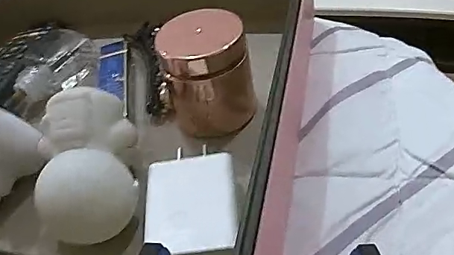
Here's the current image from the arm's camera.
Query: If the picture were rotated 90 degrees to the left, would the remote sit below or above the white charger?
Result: below
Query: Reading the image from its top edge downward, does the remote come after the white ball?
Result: no
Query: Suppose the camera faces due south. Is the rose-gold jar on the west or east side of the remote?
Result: west
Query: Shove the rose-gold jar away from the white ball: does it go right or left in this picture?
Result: right
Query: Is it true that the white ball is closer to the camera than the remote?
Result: yes
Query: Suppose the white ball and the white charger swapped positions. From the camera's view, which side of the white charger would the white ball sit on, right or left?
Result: right
